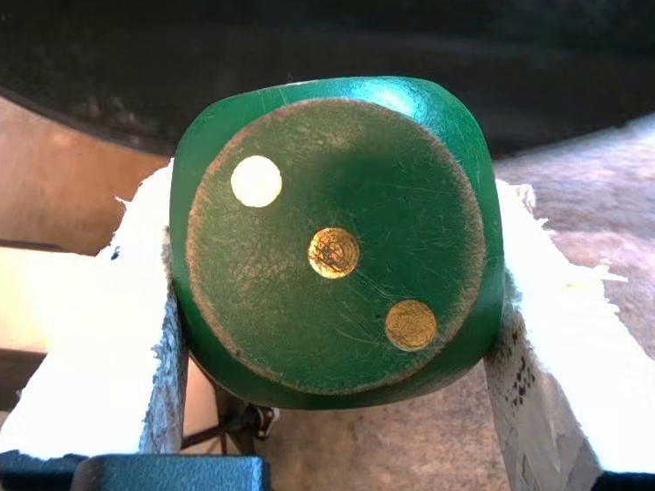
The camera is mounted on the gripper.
Depth estimate for the spot at pixel (636,55), please.
=> Looks like 33.1 centimeters.
Camera-to-spot at pixel (607,254) range?
=> Estimated at 73.9 centimeters.
Which of the two, the spot at pixel (2,9) or the spot at pixel (407,449), is further from the camera?
=> The spot at pixel (407,449), by depth.
What's the camera's distance to the spot at pixel (559,3)?
=> It's 33.6 centimeters away.
